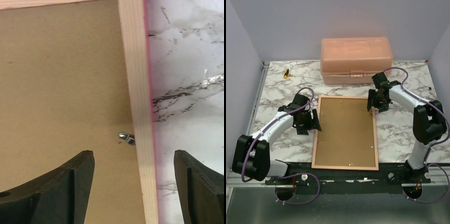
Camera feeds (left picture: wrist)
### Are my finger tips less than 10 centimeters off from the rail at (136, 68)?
yes

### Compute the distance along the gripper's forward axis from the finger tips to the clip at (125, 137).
about 3.0 centimeters

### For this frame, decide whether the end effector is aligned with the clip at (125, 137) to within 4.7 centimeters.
yes

